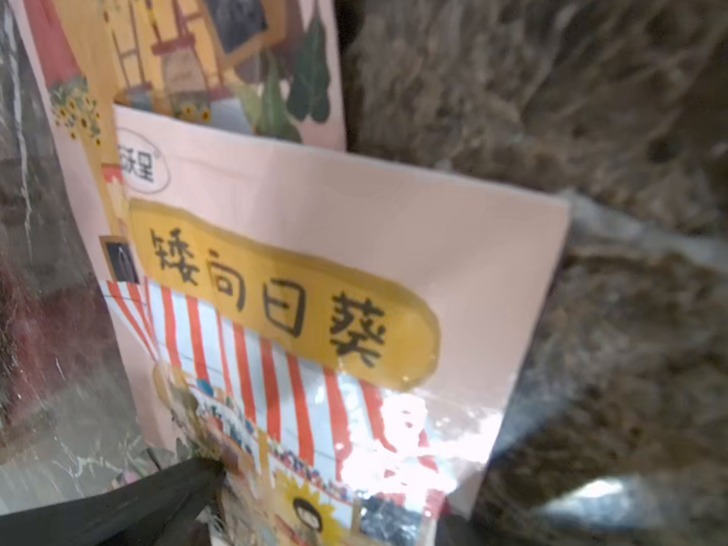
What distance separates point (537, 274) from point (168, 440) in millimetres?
161

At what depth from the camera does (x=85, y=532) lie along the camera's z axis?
127mm

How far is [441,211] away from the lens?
73mm

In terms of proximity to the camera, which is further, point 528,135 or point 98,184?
point 98,184

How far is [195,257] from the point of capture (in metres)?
0.108

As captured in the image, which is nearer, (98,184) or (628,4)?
(628,4)

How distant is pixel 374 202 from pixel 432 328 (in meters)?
0.024

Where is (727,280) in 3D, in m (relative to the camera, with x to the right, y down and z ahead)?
(0.045, 0.001, 0.058)

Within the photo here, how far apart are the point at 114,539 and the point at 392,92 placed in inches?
6.82

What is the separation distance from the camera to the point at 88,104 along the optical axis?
120 millimetres

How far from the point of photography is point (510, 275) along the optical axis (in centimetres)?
7.1

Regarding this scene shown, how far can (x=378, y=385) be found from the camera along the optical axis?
90 millimetres

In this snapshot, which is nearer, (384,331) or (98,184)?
(384,331)

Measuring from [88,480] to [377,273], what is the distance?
11.94 inches

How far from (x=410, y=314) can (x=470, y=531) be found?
1.72 inches

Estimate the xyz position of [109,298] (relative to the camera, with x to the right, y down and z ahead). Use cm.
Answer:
(-10.0, 0.9, 15.7)

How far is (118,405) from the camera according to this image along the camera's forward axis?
0.191 meters

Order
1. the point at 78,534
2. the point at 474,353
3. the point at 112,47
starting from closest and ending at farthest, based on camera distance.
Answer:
the point at 474,353 < the point at 112,47 < the point at 78,534

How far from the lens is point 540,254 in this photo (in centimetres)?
6.8

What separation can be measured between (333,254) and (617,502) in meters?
0.063

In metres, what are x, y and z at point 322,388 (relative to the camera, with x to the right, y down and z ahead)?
(-0.010, 0.025, 0.099)

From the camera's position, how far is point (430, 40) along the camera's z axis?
6.7 cm

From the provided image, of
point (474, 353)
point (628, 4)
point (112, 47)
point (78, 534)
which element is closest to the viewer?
point (628, 4)
